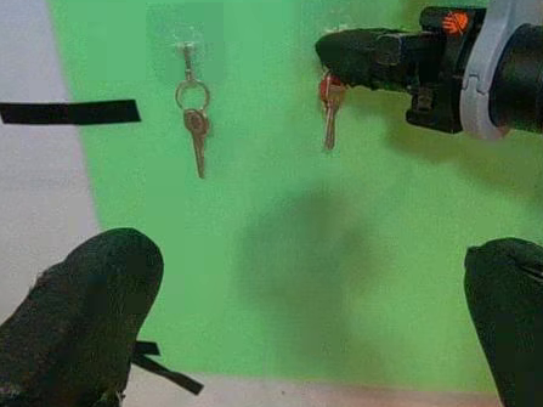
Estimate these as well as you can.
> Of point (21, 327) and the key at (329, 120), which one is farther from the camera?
The key at (329, 120).
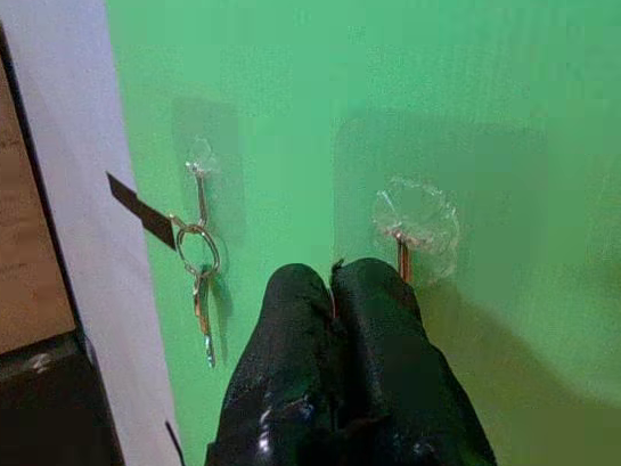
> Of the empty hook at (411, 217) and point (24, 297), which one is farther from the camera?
Point (24, 297).
